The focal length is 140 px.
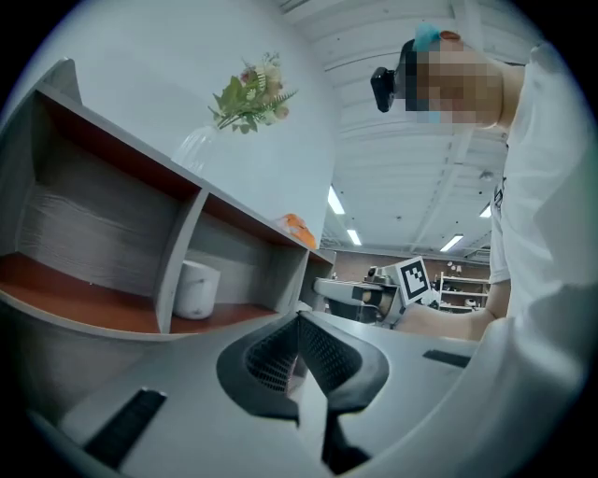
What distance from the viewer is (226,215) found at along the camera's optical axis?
261 millimetres

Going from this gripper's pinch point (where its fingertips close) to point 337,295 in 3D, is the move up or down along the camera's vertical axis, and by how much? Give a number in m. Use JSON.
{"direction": "down", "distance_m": 0.031}

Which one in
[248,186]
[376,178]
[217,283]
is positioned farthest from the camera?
[376,178]

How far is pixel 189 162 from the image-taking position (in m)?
0.170

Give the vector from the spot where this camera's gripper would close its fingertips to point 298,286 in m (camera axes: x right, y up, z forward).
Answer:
(-0.011, -0.080, 0.278)

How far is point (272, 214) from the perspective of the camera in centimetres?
47.1

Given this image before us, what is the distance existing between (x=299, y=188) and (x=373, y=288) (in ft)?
1.712

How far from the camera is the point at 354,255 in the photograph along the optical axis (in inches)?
205.80

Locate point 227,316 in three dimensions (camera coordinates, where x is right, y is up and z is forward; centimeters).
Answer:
(-15.0, -16.3, 25.4)

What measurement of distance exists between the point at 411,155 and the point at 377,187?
862 millimetres

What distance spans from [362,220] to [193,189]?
154.25 inches

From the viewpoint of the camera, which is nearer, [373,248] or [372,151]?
[372,151]

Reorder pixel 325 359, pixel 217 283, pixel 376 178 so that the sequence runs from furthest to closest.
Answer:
pixel 376 178
pixel 217 283
pixel 325 359

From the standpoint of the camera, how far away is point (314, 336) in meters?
0.079

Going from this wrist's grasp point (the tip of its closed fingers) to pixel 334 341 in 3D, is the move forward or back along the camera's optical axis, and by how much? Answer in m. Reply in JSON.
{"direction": "back", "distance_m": 0.047}

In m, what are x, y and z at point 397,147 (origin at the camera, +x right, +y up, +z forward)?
(1.269, 1.196, 1.413)

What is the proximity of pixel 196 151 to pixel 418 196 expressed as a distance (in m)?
3.117

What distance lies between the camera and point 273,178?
461 millimetres

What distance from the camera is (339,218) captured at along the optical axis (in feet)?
12.296

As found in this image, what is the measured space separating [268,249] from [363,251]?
16.877ft

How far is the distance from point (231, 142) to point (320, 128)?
2.326 ft

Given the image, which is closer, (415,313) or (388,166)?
(415,313)

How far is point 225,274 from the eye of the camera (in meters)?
0.331

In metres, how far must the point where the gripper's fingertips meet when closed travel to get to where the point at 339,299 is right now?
0.108

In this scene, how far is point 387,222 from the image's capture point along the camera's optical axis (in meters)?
3.308

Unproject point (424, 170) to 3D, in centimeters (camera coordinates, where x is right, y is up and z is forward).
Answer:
(184.8, 102.0, 155.1)

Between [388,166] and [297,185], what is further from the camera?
[388,166]
